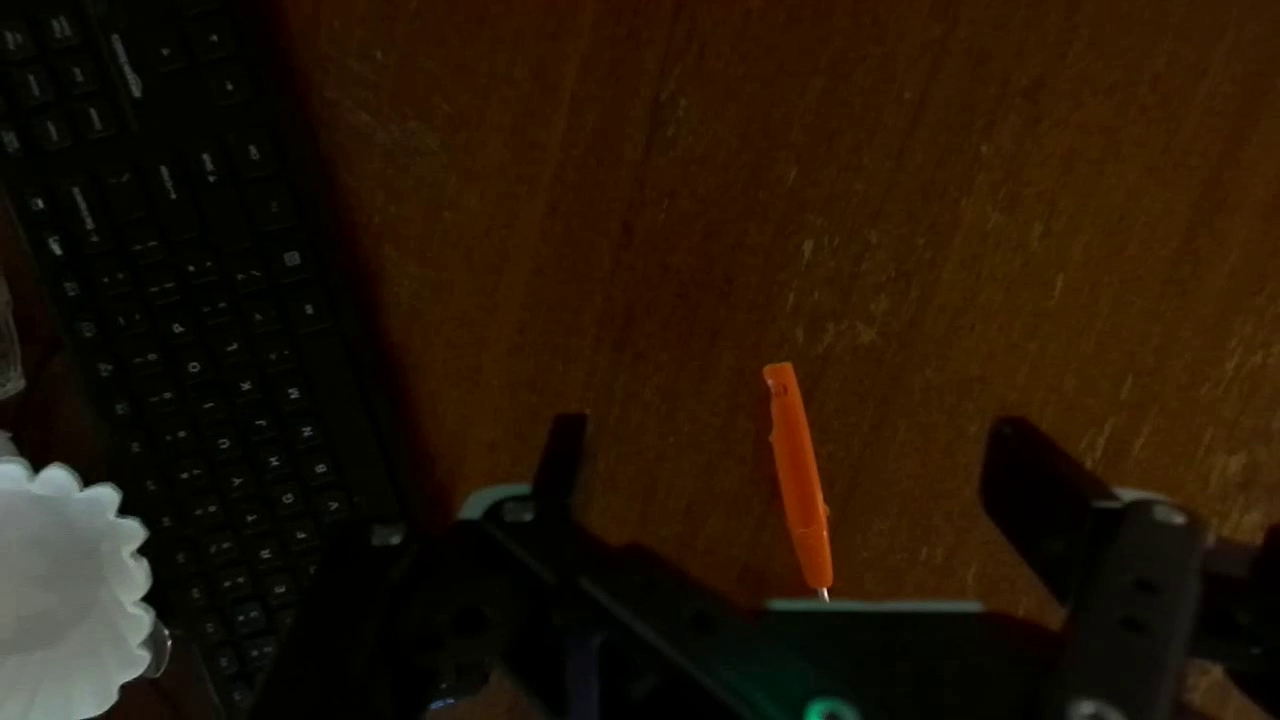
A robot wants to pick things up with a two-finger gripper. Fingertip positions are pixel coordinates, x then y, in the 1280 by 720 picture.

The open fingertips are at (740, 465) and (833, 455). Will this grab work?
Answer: Yes

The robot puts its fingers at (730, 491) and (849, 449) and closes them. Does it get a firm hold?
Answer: Yes

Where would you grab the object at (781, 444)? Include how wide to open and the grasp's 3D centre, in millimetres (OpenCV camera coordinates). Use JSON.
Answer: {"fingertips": [[749, 476], [830, 458]], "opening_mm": 39, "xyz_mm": [68, 50, 347]}

